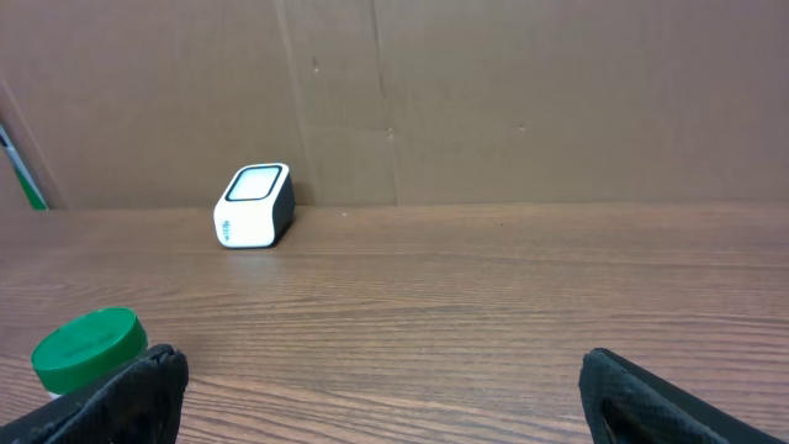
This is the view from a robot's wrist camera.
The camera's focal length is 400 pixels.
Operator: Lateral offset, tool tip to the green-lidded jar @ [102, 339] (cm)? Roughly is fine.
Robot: My estimate is 21 cm left.
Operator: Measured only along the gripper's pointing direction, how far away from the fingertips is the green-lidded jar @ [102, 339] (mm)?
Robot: 149 mm in the pointing direction.
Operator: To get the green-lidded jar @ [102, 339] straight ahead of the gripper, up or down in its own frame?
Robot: Move down.
